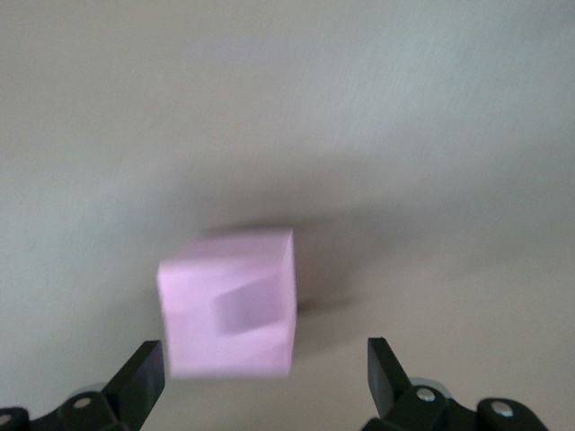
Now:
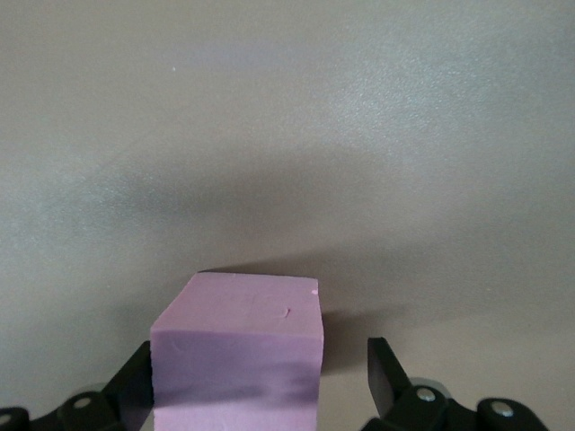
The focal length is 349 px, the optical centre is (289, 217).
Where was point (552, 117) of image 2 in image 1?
[461, 81]
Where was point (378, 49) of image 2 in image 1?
[314, 46]
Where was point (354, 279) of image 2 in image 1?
[320, 233]
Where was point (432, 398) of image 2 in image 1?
on the gripper
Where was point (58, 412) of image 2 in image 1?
on the gripper
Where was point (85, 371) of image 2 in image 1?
[118, 330]
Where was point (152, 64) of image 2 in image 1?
[142, 79]
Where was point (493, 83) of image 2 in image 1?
[409, 60]
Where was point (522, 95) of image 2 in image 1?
[434, 67]
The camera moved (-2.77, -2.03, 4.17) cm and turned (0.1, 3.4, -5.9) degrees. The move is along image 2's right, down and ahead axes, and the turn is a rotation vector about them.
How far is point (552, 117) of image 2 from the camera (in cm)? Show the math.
Same point in image 1: (461, 81)
Lens distortion: small
Corrected for the turn = (461, 81) rotated by (-0.1, -3.4, 5.9) degrees = (448, 102)
Parallax in x = 448 - 552 = -104 px
Pixels from centre = 448 - 289 = 159 px
Depth = (focal length * move right - pixels from centre * move ahead) / parallax = (349 * (-2.77) - 159 * 4.17) / (-104) = (-966.73 - 663.03) / (-104) = -1629.76 / (-104) = 15.7 cm
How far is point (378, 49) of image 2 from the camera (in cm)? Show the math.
Same point in image 1: (314, 46)
Lens distortion: small
Corrected for the turn = (314, 46) rotated by (-0.1, -3.4, 5.9) degrees = (311, 50)
Parallax in x = 311 - 378 = -67 px
Pixels from centre = 311 - 289 = 22 px
Depth = (focal length * move right - pixels from centre * move ahead) / parallax = (349 * (-2.77) - 22 * 4.17) / (-67) = (-966.73 - 91.74) / (-67) = -1058.47 / (-67) = 15.8 cm
